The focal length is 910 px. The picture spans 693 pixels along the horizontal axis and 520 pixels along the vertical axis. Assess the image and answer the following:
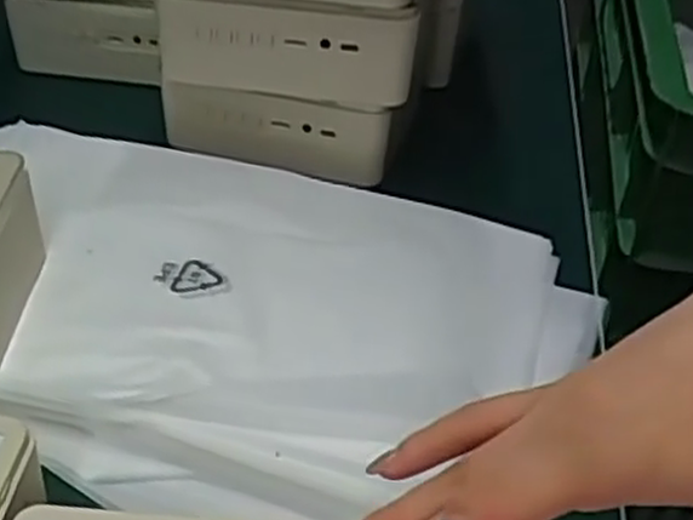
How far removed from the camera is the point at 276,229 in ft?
1.577

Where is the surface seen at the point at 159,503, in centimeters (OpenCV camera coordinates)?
(-7.6, 9.9, 35.7)

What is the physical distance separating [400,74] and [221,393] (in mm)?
203

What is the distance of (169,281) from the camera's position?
444mm

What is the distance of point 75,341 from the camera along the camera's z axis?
401 millimetres

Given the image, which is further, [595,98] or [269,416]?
[595,98]

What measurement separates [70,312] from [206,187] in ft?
0.372

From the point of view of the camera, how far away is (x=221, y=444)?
360mm

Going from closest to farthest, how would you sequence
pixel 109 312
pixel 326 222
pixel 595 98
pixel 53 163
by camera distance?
pixel 109 312 < pixel 326 222 < pixel 53 163 < pixel 595 98

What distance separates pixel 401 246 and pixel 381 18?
0.371ft

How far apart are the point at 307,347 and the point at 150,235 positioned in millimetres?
115

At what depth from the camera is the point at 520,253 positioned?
1.617ft

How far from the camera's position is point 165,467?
0.365 metres

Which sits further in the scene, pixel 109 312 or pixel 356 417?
pixel 109 312

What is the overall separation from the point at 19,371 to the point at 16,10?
32.4 centimetres

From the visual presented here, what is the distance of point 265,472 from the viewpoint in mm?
356

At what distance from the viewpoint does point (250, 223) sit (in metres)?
0.482

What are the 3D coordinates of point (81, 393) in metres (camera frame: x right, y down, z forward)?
(-0.111, 0.056, 0.369)

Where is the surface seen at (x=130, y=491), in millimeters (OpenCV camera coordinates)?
(-88, 95, 358)

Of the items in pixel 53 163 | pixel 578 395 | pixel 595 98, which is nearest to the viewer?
pixel 578 395

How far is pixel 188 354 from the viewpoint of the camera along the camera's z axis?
0.398 meters

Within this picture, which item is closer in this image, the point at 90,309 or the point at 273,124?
the point at 90,309

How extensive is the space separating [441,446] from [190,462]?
0.395 feet
